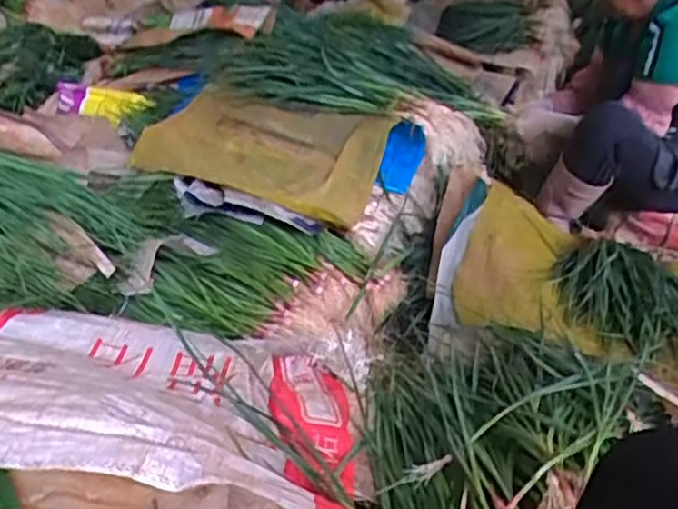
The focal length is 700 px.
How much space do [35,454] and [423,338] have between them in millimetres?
765

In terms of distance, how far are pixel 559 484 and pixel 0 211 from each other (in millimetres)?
1007

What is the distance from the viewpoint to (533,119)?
2.057m

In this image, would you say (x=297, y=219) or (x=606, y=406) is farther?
(x=297, y=219)

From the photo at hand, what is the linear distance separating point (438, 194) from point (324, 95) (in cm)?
37.1

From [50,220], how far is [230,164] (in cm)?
41.3

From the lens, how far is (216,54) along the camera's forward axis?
1.836 metres

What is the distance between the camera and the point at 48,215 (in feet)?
4.159

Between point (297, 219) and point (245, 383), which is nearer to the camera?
point (245, 383)

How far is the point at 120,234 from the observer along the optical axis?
1.340 m

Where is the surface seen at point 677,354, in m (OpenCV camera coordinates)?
(0.640, 0.190, 1.323)

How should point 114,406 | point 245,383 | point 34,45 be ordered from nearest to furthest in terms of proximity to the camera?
point 114,406 → point 245,383 → point 34,45

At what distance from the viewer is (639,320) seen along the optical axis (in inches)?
54.31

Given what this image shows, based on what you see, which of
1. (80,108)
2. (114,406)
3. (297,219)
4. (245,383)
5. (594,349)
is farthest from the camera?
(80,108)

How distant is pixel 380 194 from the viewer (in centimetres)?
158.1

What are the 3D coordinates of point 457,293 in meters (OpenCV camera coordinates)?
(0.231, 0.075, 1.365)

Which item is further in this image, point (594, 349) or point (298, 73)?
point (298, 73)

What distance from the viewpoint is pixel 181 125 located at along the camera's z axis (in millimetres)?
1548

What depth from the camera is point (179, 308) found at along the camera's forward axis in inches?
49.66

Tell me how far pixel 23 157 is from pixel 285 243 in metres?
0.524

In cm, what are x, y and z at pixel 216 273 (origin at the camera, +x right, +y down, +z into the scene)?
(-23.9, 3.6, 136.6)

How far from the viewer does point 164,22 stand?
85.58 inches

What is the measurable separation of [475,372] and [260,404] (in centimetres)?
44.7
